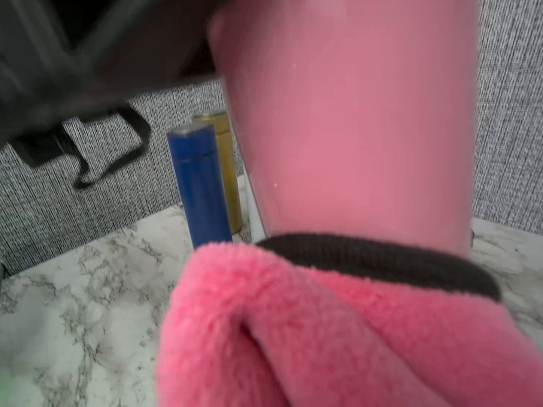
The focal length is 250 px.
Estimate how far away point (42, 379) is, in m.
0.301
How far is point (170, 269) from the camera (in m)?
0.447
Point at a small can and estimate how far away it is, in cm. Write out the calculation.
Location: (191, 141)
Endpoints: (178, 189), (221, 180)
Apparent size = sqrt((221 - 178)**2 + (189 - 180)**2) = 44 px
True size ~ 5.9 cm
Distance = focal length * true size / apparent size = 250 * 5.9 / 44 = 33.5 cm
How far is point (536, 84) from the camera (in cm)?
38.7
